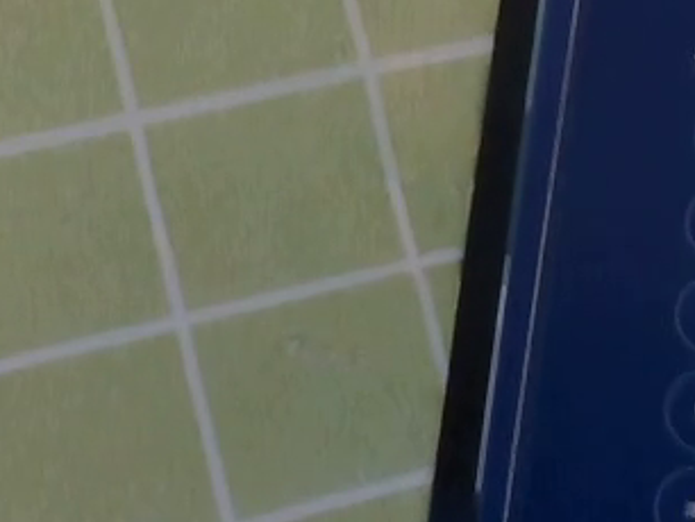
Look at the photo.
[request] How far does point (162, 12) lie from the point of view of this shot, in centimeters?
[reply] 28.1 centimetres.
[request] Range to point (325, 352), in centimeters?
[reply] 27.7 centimetres.
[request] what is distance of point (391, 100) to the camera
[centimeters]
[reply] 28.8 centimetres.
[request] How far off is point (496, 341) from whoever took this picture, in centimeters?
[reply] 28.0 centimetres.
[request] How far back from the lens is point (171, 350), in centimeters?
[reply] 27.1 centimetres.
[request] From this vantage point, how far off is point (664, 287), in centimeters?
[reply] 28.2 centimetres.
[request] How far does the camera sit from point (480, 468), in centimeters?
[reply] 27.6 centimetres.
